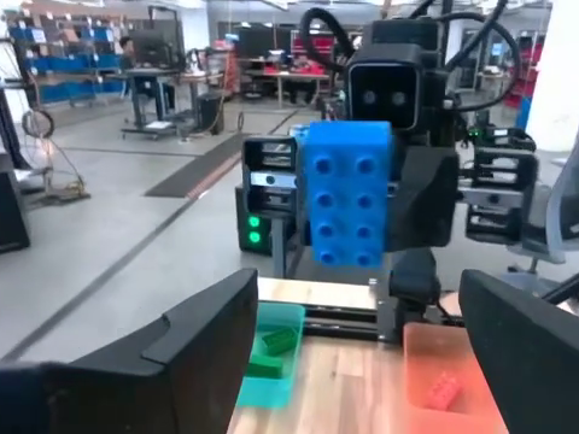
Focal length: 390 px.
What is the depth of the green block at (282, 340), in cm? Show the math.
Real size ≈ 5.7 cm
Endpoints: (266, 346), (297, 336)
Size in pixels = √((297 − 266)² + (346 − 336)²) = 33 px
Distance = focal length × real size / size in pixels = 390 × 5.7 / 33 = 67.4 cm
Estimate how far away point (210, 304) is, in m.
0.081
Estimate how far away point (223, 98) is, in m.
6.294
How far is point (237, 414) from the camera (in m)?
0.581
